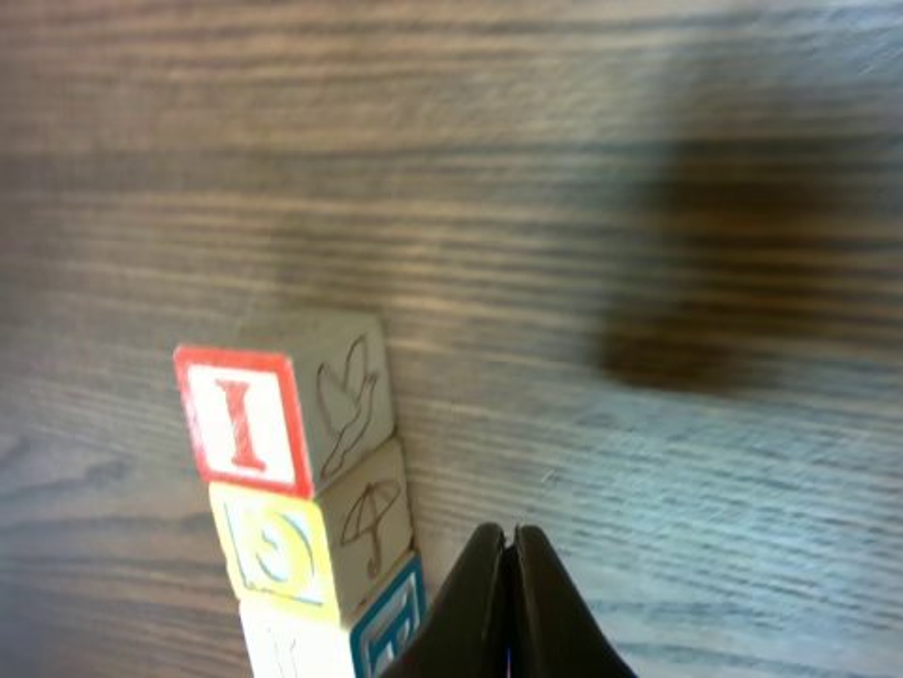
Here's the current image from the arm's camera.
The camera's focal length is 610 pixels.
> How far into the scene is the pale wooden block near x=283, y=385, counting from the camera? Tell me briefly.
That's 4 inches.
> Width of the pale wooden block near x=283, y=385 greater than 0.9 inches? (Y/N)
Y.
